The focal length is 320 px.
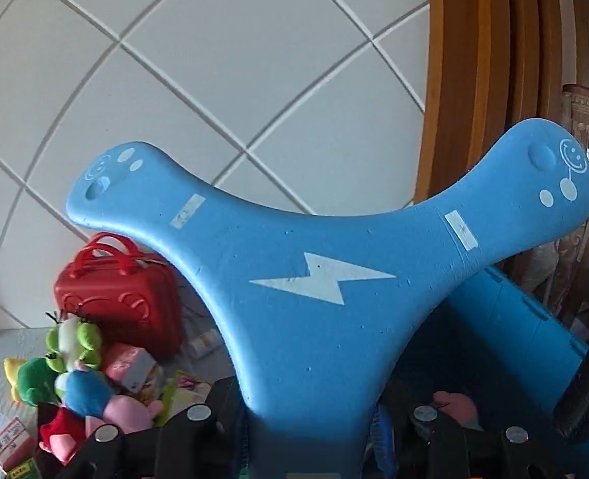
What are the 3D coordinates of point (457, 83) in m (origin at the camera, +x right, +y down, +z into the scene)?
(0.393, -0.398, 0.635)

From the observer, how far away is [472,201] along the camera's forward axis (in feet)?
0.345

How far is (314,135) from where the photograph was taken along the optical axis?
27.39 inches

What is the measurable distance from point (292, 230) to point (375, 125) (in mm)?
669

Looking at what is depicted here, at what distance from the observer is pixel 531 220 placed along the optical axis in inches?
3.87

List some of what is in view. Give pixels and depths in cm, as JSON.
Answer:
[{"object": "red case", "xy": [121, 296], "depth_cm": 57.7}, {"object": "blue boomerang", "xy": [310, 296], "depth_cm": 9.5}]

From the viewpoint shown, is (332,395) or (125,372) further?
(125,372)

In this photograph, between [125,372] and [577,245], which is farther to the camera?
[577,245]

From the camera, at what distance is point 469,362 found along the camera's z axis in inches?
19.76

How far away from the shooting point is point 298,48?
2.021ft

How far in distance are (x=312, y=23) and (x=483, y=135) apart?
493 millimetres

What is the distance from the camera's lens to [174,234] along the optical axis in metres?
0.105

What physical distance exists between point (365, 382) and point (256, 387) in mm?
32

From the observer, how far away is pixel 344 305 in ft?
0.306

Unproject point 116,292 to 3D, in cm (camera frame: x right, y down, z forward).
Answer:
(-37.2, 10.1, 57.5)

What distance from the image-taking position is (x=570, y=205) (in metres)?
0.096

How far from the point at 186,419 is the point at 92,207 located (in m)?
0.094

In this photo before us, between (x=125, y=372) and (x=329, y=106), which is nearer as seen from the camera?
(x=125, y=372)
